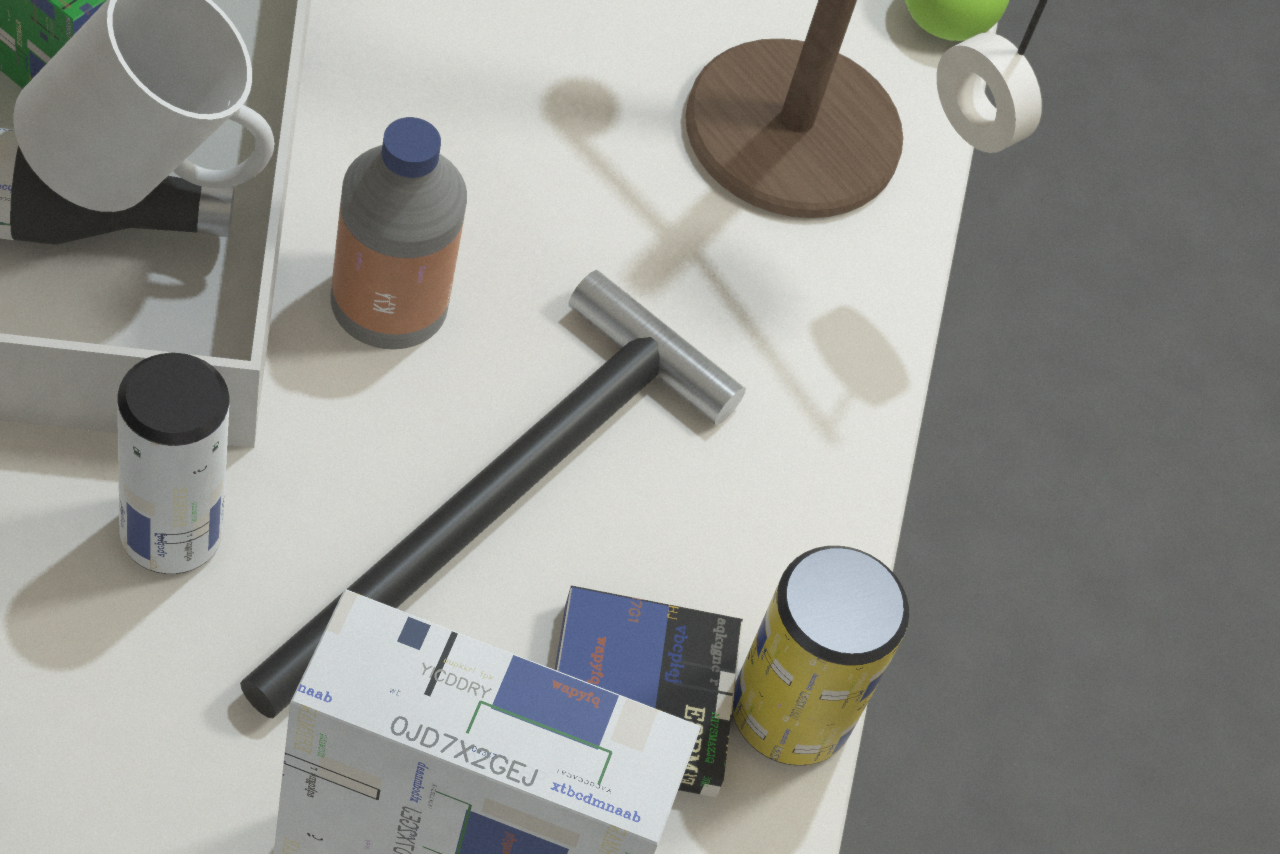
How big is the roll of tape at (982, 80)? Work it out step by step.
Physical size ≈ 6.0 cm
Endpoints: (963, 42), (1014, 143)
Size in the image = √((1014 - 963)² + (143 - 42)²) = 113 px
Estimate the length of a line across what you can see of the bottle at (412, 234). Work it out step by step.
Physical size ≈ 6.5 cm
Endpoints: (338, 225), (459, 240)
Size in the image = √((459 - 338)² + (240 - 225)²) = 122 px
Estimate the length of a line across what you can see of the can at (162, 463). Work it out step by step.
Physical size ≈ 5.2 cm
Endpoints: (118, 463), (225, 463)
Size in the image = 225 - 118 = 107 px
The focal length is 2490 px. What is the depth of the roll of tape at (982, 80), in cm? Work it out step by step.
Depth = focal length · physical size / size in the image = 2490 · 6.0 / 113 = 132.2 cm
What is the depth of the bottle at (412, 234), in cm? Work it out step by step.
Depth = focal length · physical size / size in the image = 2490 · 6.5 / 122 = 132.7 cm
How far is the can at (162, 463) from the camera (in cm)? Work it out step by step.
Depth = focal length · physical size / size in the image = 2490 · 5.2 / 107 = 121.0 cm
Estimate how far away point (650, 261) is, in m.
1.45
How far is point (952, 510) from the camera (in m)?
2.23
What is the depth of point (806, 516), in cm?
137.6
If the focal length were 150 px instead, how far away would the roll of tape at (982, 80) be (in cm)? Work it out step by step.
Depth = focal length · physical size / size in the image = 150 · 6.0 / 113 = 8.0 cm
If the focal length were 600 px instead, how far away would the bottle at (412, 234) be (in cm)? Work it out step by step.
Depth = focal length · physical size / size in the image = 600 · 6.5 / 122 = 32.0 cm
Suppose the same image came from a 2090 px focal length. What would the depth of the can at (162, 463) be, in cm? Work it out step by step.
Depth = focal length · physical size / size in the image = 2090 · 5.2 / 107 = 101.6 cm
